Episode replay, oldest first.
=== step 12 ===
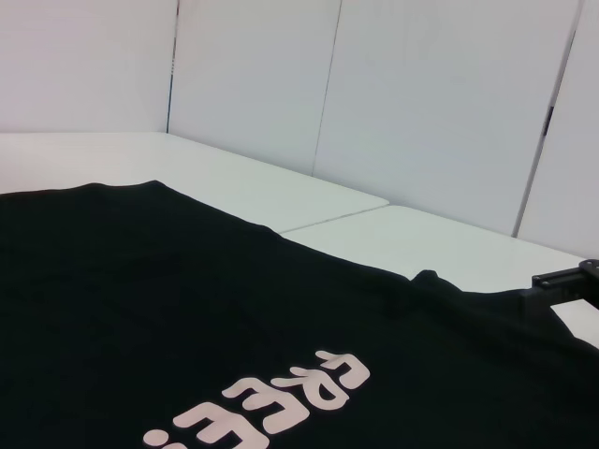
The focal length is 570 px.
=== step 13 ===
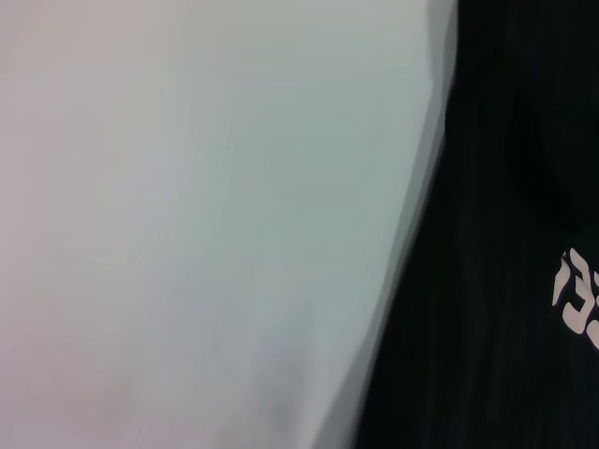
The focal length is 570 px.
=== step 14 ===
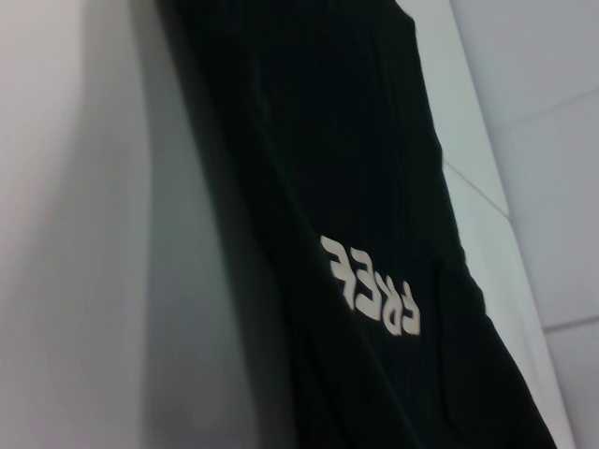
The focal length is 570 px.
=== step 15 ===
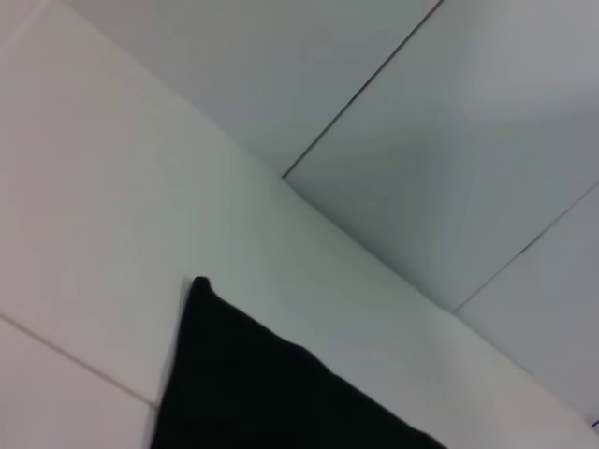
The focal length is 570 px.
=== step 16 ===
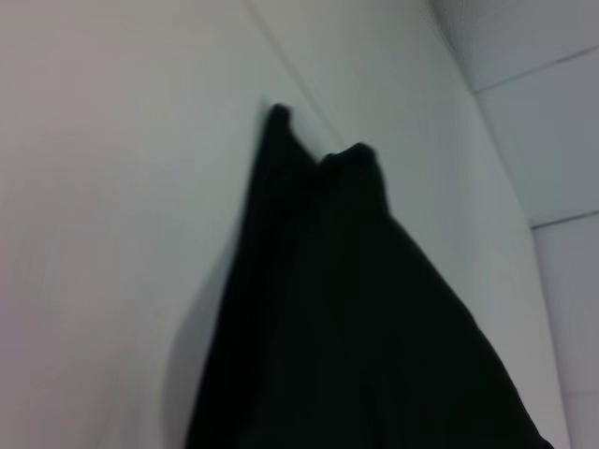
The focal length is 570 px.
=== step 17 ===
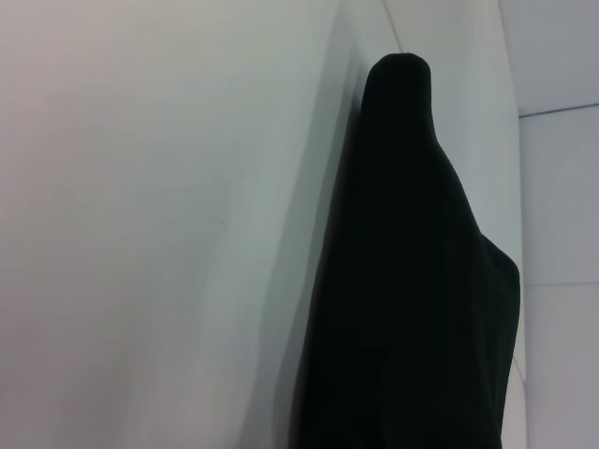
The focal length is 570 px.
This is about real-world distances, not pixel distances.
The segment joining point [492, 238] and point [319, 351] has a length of 20.6 inches.
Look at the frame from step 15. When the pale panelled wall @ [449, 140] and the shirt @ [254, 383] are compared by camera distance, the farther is the pale panelled wall.
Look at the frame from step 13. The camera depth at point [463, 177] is 11.1 inches.
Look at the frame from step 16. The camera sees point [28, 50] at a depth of 7.4 inches.
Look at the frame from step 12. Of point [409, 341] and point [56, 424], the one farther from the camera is point [409, 341].
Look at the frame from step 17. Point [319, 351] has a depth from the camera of 8.6 inches.
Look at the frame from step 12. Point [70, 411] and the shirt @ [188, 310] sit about 5.8 inches from each other.
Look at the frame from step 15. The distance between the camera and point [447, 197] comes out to 33.6 inches.
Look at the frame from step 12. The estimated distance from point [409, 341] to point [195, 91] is 33.3 inches.
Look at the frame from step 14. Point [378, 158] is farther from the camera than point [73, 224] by 12.1 inches.
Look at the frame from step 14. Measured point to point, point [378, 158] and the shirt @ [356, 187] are 3.0 inches apart.
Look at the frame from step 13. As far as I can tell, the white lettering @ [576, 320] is 14.2 inches from the camera.
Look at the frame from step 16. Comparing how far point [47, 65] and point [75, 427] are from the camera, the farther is point [47, 65].
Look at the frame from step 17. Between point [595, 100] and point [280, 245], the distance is 41.2 inches.
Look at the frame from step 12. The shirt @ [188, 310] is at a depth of 17.9 inches.
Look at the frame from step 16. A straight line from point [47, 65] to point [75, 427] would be 4.6 inches long.
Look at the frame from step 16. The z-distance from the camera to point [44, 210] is 6.9 inches.
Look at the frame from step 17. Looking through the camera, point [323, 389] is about 8.3 inches away.
